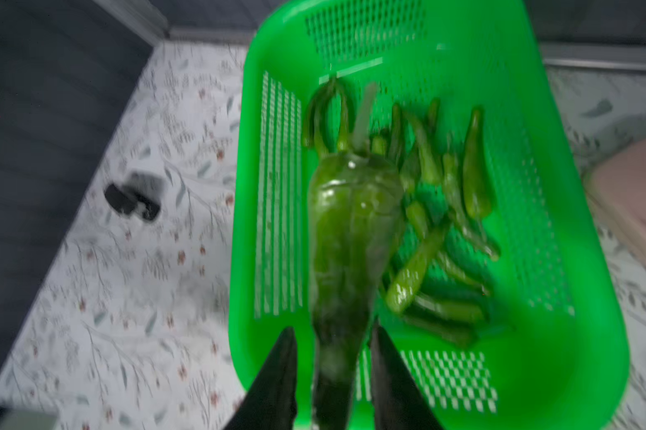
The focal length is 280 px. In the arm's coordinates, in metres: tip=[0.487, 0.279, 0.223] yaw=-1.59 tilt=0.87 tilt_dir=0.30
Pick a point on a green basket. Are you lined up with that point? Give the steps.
Green basket: at (597, 286)
Where the gripper would land if lowered straight down: (407, 312)
Gap right in the picture ≈ 0.117 m
Gap up in the picture ≈ 0.019 m
Picture right, in the arm's axes = (cos(yaw), sin(yaw)) = (cos(-1.59), sin(-1.59)) = (-0.019, -1.000)
Picture up, in the arm's axes = (-sin(yaw), cos(yaw)) = (1.000, -0.019)
Move = gap right · picture right + gap up · picture up = 0.117 · (-0.019, -1.000) + 0.019 · (1.000, -0.019) = (0.017, -0.117) m
Target = tip + move = (0.487, 0.279) + (0.017, -0.117) = (0.504, 0.162) m
Length of the move = √(0.017² + (-0.117)²) = 0.118 m
Lined up (within 0.02 m)? 0.118 ≥ 0.02, so no
